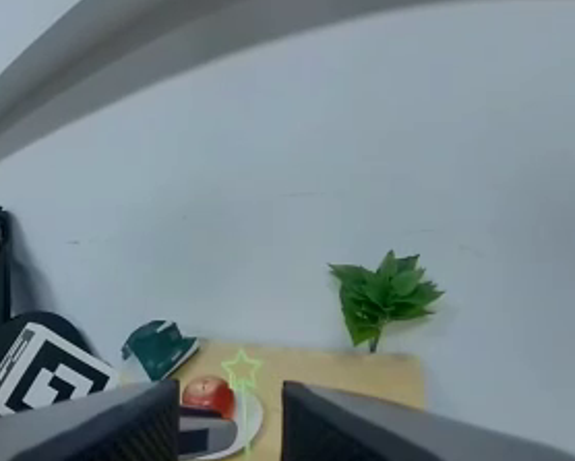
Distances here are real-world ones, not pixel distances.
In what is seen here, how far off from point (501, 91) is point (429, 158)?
155 mm

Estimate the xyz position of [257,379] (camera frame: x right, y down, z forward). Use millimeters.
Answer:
(-49, 276, 544)

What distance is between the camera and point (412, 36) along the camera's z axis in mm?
448

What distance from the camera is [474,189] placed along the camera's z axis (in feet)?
1.560

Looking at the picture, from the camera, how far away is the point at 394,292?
20.43 inches

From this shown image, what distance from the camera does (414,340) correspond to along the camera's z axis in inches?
21.91

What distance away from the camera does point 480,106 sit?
17.47 inches

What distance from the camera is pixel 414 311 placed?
1.647 ft

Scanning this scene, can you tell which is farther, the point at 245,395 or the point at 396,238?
the point at 396,238

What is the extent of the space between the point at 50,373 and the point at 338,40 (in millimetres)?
580

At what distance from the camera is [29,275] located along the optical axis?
984 mm

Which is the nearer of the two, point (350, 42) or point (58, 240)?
point (350, 42)

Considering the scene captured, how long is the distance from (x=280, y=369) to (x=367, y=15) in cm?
64.2

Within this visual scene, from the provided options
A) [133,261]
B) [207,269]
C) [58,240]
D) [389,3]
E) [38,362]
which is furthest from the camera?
[58,240]

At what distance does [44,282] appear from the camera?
3.111 feet

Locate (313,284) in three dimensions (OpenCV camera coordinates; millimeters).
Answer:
(50, 102, 596)

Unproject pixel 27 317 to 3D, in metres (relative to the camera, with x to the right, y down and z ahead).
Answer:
(-0.873, 0.306, 0.816)

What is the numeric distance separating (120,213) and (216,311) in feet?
1.154

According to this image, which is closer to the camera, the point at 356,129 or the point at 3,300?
the point at 356,129

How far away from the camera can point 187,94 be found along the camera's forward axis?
587 millimetres

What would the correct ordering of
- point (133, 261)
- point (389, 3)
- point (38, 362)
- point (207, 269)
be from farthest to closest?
point (133, 261) > point (207, 269) > point (389, 3) > point (38, 362)

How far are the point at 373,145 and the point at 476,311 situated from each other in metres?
0.333

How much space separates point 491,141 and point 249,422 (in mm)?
564
